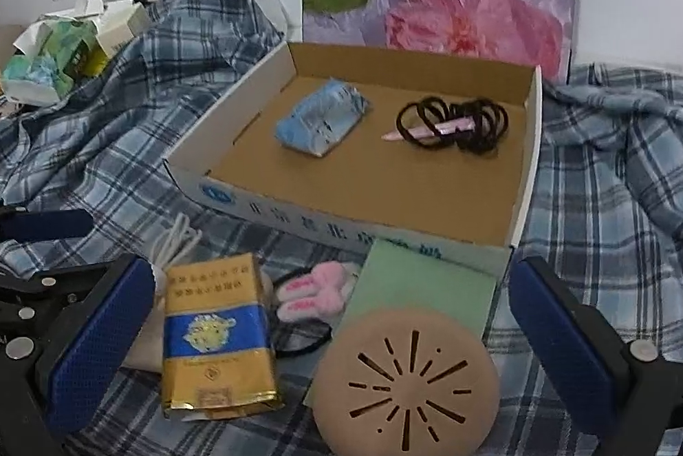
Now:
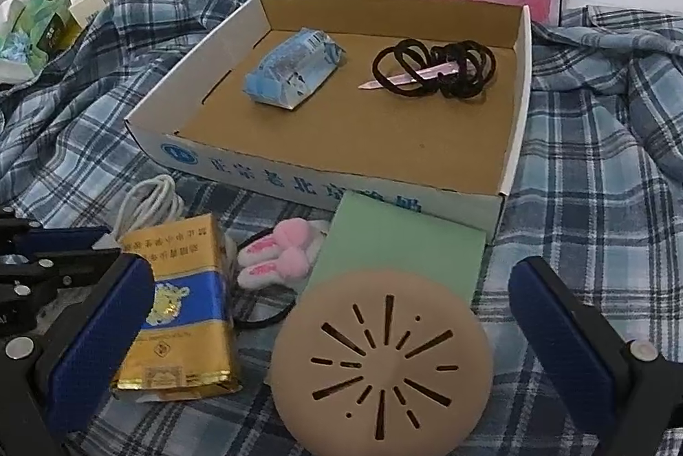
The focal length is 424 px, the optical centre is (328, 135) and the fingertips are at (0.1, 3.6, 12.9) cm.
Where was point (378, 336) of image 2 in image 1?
[404, 364]
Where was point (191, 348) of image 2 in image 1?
[239, 372]
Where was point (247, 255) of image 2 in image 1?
[286, 292]
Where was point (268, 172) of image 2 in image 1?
[304, 218]
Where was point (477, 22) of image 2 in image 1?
[492, 80]
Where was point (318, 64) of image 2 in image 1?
[345, 114]
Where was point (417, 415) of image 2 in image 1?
[436, 431]
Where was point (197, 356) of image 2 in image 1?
[245, 379]
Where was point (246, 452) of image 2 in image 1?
out of view
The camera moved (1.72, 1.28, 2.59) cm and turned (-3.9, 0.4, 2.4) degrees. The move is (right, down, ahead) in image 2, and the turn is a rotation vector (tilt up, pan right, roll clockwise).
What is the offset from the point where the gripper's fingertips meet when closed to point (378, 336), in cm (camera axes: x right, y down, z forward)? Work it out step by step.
Same point in image 1: (404, 364)
Lens distortion: too large to triangulate
Depth by eye ~ 13.9 cm
Right of the camera ~ 1.8 cm
Down from the camera ~ 7.2 cm
From the fingertips = (right, down, depth) - fingertips = (1.8, 7.2, 13.9) - (0.1, 3.6, 12.9) = (1.7, 3.6, 1.0) cm
If I closed now, would that point be between the fingertips? no
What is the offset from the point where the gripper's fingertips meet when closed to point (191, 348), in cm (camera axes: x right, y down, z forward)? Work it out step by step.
Same point in image 1: (239, 372)
Lens distortion: too large to triangulate
Depth by eye ~ 14.7 cm
Right of the camera ~ -5.4 cm
Down from the camera ~ 8.4 cm
From the fingertips = (right, down, depth) - fingertips = (-5.4, 8.4, 14.7) - (0.1, 3.6, 12.9) = (-5.5, 4.8, 1.8) cm
If I closed now, would that point be between the fingertips? no
